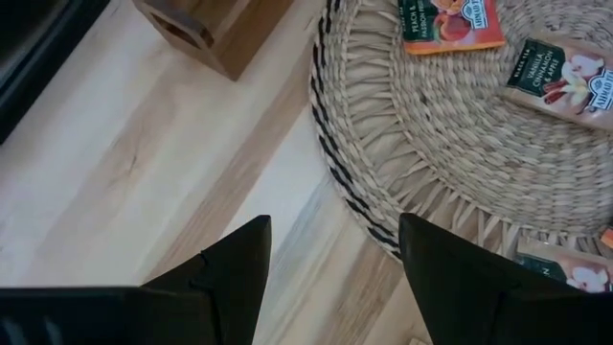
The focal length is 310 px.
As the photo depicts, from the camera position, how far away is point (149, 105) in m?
0.27

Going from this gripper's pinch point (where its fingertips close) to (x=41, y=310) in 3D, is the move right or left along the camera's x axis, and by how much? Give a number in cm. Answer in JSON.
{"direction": "left", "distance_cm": 4.1}

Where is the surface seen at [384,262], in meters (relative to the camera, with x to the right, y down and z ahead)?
(0.055, 0.062, 0.224)

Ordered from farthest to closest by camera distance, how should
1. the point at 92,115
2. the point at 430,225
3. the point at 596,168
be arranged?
the point at 92,115, the point at 596,168, the point at 430,225

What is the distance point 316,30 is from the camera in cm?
26.7

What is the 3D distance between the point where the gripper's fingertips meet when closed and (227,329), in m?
0.05

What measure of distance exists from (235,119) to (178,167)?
0.201 feet

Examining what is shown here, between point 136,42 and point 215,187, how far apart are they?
161 millimetres

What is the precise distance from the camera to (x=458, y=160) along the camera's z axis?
0.23 metres

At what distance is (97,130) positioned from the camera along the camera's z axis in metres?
0.27

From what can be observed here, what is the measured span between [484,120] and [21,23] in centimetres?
41.3

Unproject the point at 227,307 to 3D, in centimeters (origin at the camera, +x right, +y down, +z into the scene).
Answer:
(-1.7, 2.8, 6.7)

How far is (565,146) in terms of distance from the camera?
0.730 ft

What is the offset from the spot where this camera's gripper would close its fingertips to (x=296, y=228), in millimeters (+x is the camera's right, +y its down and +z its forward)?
(-19, 21, 126)

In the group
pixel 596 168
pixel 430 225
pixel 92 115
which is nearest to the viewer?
pixel 430 225

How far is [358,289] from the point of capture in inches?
8.76

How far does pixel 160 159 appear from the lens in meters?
0.26

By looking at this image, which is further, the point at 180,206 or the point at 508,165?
the point at 180,206

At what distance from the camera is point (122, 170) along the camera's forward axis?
0.26 meters

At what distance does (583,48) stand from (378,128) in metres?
0.16

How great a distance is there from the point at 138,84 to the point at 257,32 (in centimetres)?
11.8

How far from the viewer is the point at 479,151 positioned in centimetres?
22.9

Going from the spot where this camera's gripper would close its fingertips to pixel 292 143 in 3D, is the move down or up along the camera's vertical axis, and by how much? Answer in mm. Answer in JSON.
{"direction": "up", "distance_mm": 45}

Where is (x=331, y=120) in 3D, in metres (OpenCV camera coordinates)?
(0.019, -0.044, 0.246)

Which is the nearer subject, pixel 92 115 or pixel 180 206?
pixel 180 206

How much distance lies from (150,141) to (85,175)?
63 mm

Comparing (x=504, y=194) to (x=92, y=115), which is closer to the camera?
(x=504, y=194)
